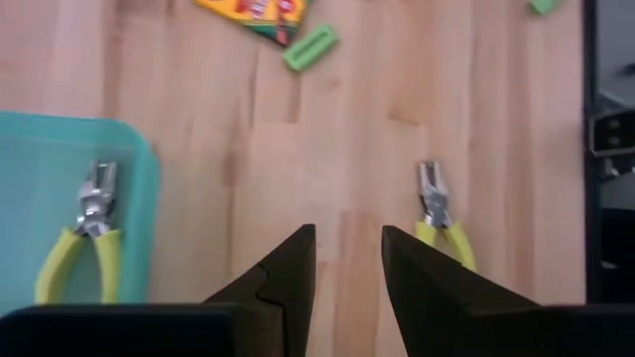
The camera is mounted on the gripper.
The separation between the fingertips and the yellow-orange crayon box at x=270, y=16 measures 264 millimeters.
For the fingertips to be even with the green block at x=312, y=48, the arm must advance 233 millimeters.
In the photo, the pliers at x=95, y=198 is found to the left of the gripper.
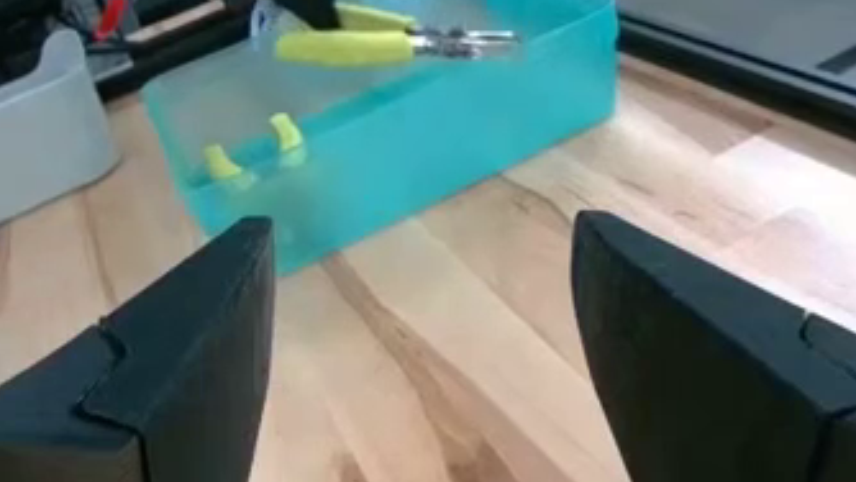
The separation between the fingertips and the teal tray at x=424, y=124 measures 314 millimeters.
